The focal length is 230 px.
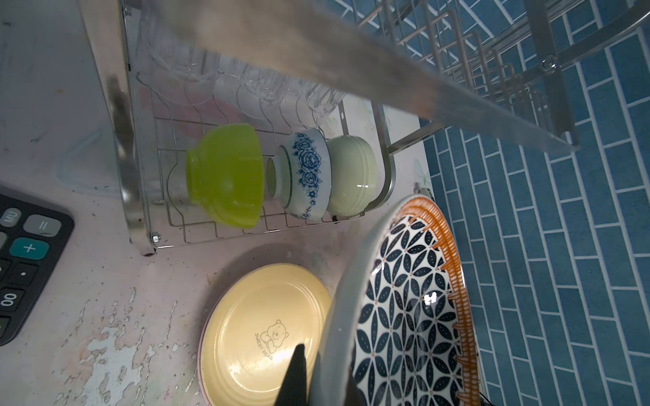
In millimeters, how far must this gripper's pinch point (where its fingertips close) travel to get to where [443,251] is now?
135

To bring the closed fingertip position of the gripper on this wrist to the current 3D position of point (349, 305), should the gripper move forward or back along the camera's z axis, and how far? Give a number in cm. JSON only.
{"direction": "back", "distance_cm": 2.0}

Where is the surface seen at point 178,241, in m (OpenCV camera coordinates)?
(-0.183, 0.024, 0.303)

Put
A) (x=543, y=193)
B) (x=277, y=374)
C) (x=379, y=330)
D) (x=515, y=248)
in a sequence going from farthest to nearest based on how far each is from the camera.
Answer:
(x=515, y=248) → (x=543, y=193) → (x=277, y=374) → (x=379, y=330)

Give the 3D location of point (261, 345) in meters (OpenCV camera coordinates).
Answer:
(-0.080, 0.169, 0.333)

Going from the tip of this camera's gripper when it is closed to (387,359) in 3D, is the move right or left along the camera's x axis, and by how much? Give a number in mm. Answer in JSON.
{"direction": "right", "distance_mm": 45}

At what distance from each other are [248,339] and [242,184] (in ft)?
0.721

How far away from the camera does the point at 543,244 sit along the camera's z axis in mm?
575

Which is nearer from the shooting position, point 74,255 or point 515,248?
point 74,255

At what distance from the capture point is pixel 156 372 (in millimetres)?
269

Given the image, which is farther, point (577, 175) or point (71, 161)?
point (577, 175)

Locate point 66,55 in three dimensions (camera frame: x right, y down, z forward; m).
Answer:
(-0.294, -0.184, 0.269)

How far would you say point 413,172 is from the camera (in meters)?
0.680

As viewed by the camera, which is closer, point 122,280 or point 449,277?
point 449,277

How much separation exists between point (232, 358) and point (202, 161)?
243 millimetres

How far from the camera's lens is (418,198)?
5.64 inches

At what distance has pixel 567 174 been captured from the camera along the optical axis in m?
0.536

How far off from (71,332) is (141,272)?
0.077 m

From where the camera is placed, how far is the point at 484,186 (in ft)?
2.191

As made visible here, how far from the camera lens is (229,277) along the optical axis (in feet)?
1.095

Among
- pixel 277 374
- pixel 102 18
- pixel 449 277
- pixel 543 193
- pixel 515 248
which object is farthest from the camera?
pixel 515 248

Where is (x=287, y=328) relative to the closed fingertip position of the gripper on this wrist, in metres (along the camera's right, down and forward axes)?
(-0.044, 0.104, 0.264)

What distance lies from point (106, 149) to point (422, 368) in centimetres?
39.5

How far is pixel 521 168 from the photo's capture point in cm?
60.0

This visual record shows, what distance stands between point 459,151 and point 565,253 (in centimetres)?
35.6

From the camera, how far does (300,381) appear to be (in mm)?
72

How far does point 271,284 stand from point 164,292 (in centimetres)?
13.4
